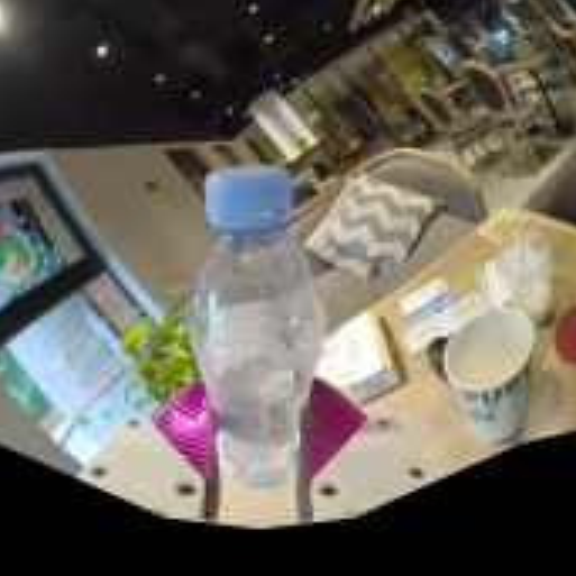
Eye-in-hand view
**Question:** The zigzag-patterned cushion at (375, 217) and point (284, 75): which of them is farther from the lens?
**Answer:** Point (284, 75)

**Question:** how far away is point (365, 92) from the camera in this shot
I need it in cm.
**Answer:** Roughly 507.7 cm

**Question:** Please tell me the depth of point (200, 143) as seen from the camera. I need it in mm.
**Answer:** Roughly 4488 mm

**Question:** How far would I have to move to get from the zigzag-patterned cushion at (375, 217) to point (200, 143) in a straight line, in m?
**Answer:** Roughly 4.391 m

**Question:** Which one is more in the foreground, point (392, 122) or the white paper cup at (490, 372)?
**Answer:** The white paper cup at (490, 372)

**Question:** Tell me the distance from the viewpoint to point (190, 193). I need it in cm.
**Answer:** Roughly 329.3 cm

